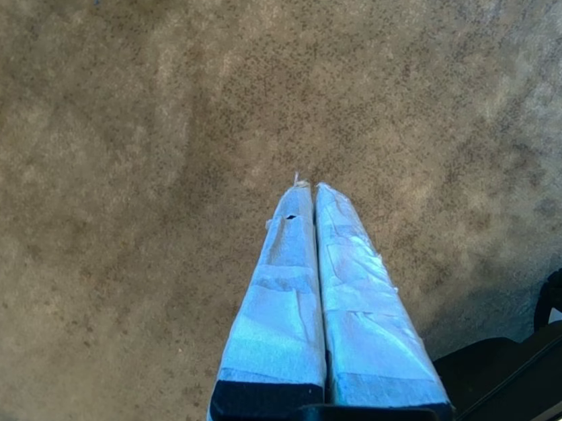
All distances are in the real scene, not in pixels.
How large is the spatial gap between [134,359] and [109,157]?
0.838 ft

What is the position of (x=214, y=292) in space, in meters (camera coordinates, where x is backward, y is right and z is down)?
(-0.526, -0.082, 0.101)

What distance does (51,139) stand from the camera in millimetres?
490

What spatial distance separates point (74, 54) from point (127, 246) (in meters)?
0.22

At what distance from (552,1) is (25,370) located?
0.76m

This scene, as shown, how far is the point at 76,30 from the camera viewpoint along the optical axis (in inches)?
18.49

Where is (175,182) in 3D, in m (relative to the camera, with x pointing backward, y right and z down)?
(-0.501, -0.123, -0.032)

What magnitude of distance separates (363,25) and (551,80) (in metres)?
0.22

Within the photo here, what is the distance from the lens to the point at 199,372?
546mm

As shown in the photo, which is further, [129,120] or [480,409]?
[129,120]

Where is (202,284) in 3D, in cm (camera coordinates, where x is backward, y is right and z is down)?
(-52.4, -9.7, 9.1)

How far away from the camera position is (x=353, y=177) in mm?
502

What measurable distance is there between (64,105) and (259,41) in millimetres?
229

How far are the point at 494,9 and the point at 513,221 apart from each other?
0.24 m

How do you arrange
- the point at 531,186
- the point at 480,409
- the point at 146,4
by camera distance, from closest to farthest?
the point at 480,409, the point at 146,4, the point at 531,186

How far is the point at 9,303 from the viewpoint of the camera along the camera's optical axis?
0.53m

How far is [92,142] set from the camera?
0.49m

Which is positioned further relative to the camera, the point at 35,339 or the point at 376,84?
the point at 35,339

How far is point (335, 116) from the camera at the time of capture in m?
0.49

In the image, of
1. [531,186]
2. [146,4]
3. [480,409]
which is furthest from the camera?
[531,186]

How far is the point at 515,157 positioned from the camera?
19.72 inches

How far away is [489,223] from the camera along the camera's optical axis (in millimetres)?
515

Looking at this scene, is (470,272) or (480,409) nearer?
(480,409)
